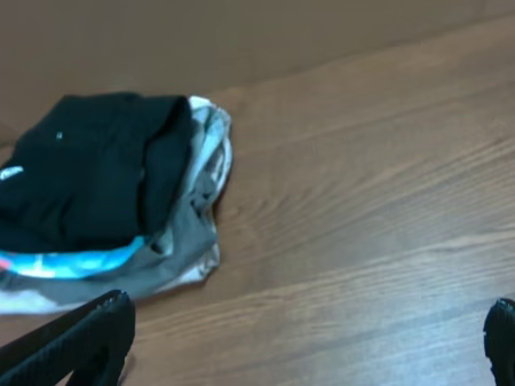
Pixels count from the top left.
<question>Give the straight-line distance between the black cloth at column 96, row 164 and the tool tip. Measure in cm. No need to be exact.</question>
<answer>The fingertips are 38 cm from the black cloth at column 96, row 164.</answer>
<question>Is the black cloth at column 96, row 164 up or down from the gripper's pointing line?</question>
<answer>In the gripper frame, pointing straight at the black cloth at column 96, row 164 requires the gripper to move down.</answer>
